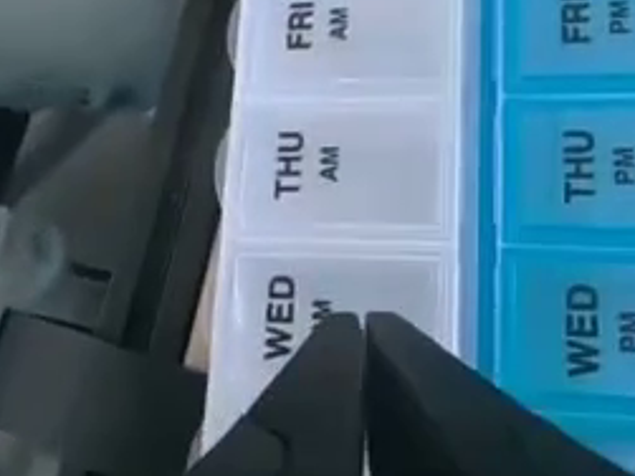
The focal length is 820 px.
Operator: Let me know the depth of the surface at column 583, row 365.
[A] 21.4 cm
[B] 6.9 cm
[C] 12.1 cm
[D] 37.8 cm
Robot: [C]
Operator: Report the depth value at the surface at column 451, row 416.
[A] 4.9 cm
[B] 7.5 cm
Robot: [B]
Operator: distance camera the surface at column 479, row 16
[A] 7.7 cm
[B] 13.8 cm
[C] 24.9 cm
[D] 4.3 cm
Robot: [B]
